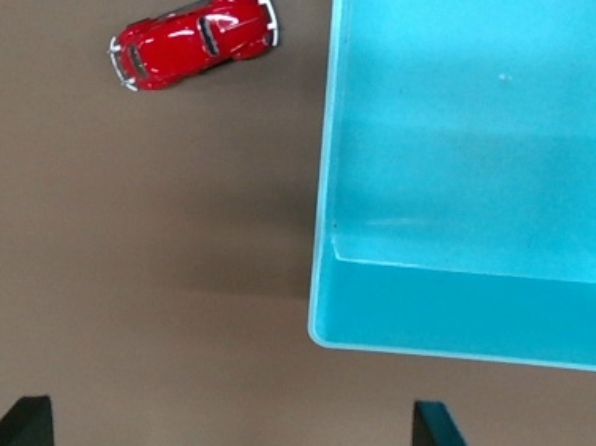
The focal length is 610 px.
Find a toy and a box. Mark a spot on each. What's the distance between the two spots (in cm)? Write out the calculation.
Toy: pixel (198, 35), depth: about 39.8 cm
Box: pixel (514, 95), depth: about 42.0 cm
Difference in the image plane: about 21.8 cm
Depth difference = 42.0 - 39.8 = 2.2 cm
Distance = sqrt(difference in the image plane^2 + depth difference^2) = sqrt(21.8^2 + 2.2^2) = 21.9 cm
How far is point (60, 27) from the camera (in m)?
0.436
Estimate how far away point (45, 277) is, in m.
0.511
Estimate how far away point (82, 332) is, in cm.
52.7
